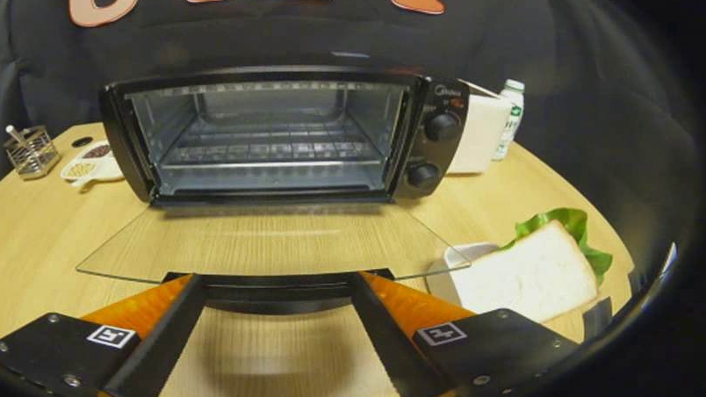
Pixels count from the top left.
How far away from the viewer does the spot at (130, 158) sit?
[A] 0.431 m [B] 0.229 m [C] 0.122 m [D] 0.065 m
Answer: [B]
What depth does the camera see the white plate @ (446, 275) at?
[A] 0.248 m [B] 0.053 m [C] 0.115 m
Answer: [A]
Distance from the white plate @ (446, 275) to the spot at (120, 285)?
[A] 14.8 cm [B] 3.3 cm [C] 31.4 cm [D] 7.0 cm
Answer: [C]
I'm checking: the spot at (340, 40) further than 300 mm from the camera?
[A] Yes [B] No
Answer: [A]
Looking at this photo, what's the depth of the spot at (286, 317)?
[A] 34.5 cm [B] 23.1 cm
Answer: [B]
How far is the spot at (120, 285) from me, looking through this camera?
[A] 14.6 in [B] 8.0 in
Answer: [B]
